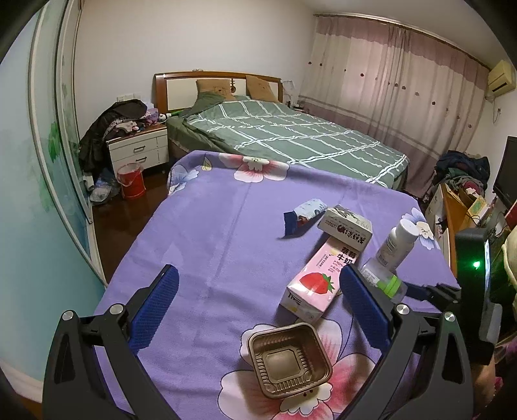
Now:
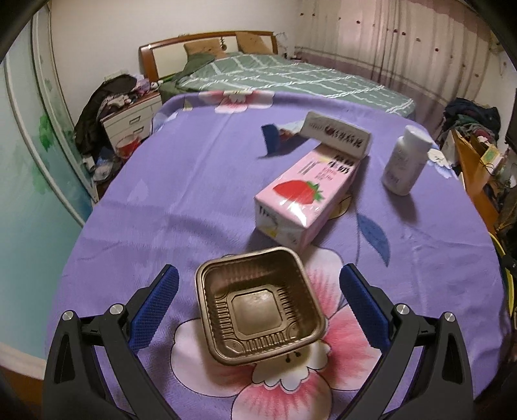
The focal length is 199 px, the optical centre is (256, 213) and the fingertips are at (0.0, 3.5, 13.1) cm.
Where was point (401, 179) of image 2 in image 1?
[389, 262]
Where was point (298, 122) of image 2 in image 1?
[310, 204]
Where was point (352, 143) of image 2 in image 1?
[357, 240]
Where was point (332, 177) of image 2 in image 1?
[340, 269]
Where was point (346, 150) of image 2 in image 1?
[351, 245]
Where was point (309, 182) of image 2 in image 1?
[324, 274]
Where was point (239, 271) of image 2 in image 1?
[272, 338]
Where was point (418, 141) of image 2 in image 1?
[408, 234]
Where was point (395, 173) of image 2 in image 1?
[385, 257]
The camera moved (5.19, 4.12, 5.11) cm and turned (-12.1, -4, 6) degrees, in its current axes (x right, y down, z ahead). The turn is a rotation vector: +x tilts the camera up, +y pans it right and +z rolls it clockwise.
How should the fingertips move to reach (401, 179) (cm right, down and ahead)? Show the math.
In image 1: (389, 262)
Lens distortion: too large to triangulate
Depth by eye ≈ 18.9 cm
Right of the camera ≈ 17.3 cm
Down from the camera ≈ -4.0 cm
Offset = (right, down, depth) - fingertips = (17.3, -4.0, 18.9) - (0.0, 3.5, 13.1) = (17.3, -7.5, 5.8) cm
Would closing now pinch that exact spot? no
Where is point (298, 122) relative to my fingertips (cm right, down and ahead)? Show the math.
In image 1: (310, 204)
Lens distortion: too large to triangulate
Depth by eye ≈ 28.9 cm
Right of the camera ≈ 6.8 cm
Down from the camera ≈ -14.4 cm
Offset = (right, down, depth) - fingertips = (6.8, -14.4, 28.9) - (0.0, 3.5, 13.1) = (6.8, -17.9, 15.8) cm
Would closing now pinch that exact spot? no
